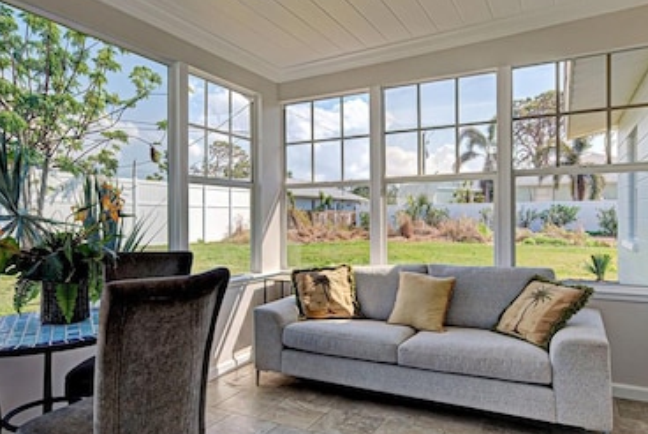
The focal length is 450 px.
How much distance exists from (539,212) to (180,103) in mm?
2756

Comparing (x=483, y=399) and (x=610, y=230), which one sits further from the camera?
(x=610, y=230)

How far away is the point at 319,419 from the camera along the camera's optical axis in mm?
2759

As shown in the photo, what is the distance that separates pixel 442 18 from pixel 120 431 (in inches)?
125

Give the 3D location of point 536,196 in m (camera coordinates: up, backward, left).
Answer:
(0.15, -3.41, -1.55)

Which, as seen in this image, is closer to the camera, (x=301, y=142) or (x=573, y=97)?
(x=573, y=97)

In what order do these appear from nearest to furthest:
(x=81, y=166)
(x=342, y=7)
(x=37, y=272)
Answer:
(x=37, y=272), (x=81, y=166), (x=342, y=7)

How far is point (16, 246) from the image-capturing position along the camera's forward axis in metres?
1.79

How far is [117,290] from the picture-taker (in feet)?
4.09

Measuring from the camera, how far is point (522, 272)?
3.16 metres

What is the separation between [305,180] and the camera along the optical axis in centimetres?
428

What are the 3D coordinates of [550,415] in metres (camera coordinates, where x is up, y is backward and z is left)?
(-1.07, -2.50, -1.20)

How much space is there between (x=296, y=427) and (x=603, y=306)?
7.22 ft

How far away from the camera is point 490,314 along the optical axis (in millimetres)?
3136

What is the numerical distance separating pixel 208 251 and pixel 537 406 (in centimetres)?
244

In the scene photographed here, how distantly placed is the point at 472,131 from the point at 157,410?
3073mm

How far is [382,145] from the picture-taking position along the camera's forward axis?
397 centimetres

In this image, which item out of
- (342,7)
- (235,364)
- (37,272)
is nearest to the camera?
(37,272)

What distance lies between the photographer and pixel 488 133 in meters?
3.57

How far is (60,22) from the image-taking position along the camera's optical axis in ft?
7.88

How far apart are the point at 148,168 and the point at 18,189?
3.07 feet

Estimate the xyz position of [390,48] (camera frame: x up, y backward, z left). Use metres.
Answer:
(1.40, -3.72, -0.53)

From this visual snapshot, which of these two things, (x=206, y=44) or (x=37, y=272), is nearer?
(x=37, y=272)
